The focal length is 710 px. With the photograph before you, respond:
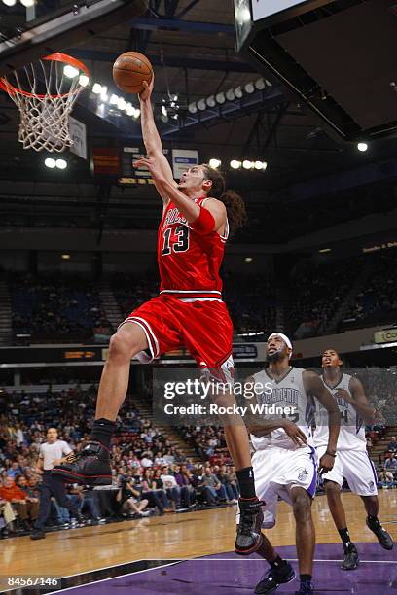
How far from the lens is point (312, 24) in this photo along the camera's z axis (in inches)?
189

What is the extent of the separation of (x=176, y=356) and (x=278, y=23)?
71.5 ft

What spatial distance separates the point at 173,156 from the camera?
1753cm

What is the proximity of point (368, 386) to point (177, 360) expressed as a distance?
747 centimetres

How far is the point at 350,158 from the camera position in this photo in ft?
79.6

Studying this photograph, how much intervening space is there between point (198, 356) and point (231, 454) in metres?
0.68

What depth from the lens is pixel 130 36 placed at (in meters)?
15.2

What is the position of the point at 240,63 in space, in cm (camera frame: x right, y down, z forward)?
(100, -551, 1677)

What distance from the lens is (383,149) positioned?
23.5 meters

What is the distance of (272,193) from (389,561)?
21.5m

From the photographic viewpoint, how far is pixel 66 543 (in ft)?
31.0

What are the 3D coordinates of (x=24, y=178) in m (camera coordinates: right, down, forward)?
(-5.92, -4.06, 24.25)

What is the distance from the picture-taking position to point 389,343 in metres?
24.5

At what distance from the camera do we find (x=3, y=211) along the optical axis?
84.0ft

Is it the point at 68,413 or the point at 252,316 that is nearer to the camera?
the point at 68,413

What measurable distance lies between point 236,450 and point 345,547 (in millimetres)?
2917

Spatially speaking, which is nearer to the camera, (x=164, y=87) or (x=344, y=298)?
(x=164, y=87)

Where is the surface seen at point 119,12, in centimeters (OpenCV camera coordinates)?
(-59, -213, 530)

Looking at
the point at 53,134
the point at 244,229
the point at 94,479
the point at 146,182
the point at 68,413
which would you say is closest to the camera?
the point at 94,479

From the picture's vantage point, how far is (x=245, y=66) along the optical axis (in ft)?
54.9

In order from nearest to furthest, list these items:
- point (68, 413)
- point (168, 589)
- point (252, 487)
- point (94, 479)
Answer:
point (94, 479) < point (252, 487) < point (168, 589) < point (68, 413)

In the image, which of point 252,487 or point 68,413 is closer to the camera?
point 252,487

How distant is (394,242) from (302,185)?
203 inches
